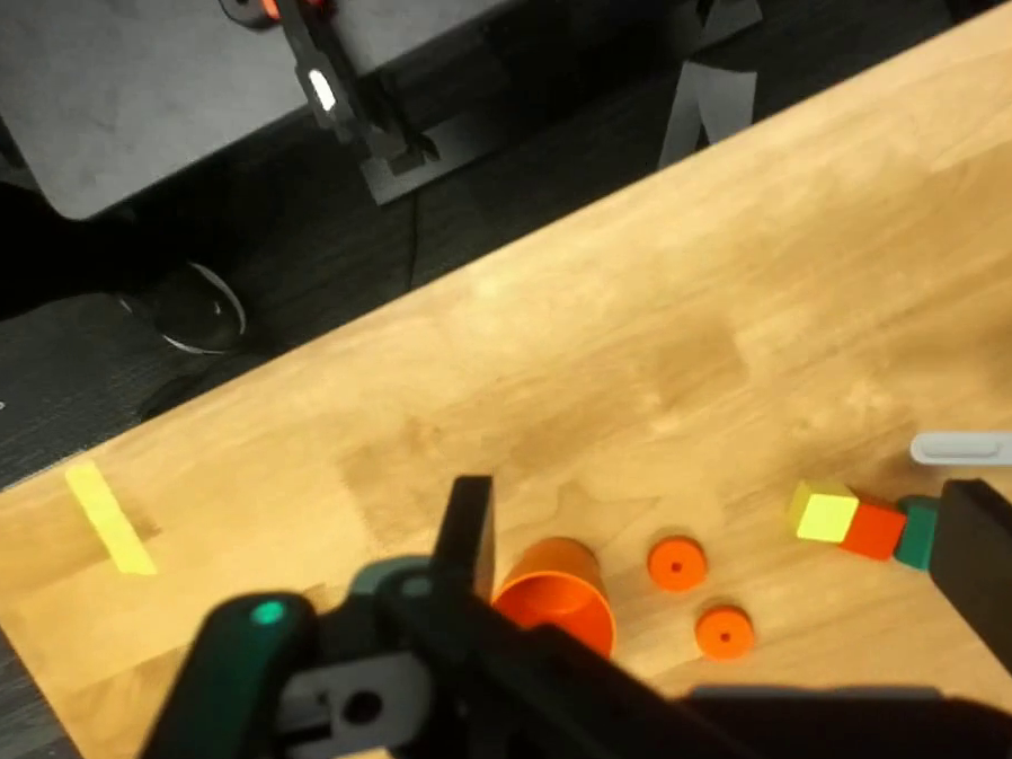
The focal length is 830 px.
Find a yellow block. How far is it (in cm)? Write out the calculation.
Location: (823, 505)
Edges: (792, 500), (851, 523)
Size in the image = √((851 - 792)² + (523 - 500)²) = 63 px
Actual size ≈ 3.6 cm
Depth = focal length · actual size / size in the image = 830 · 3.6 / 63 = 47.4 cm
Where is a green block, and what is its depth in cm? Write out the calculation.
Location: (919, 505)
Edges: (913, 568), (918, 496)
Size in the image = √((918 - 913)² + (568 - 496)²) = 72 px
Actual size ≈ 4.3 cm
Depth = focal length · actual size / size in the image = 830 · 4.3 / 72 = 49.6 cm
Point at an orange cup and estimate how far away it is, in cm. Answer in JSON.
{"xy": [568, 599], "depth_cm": 54.3}
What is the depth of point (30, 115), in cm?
45.4
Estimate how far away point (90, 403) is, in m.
1.340
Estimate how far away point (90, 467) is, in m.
0.553
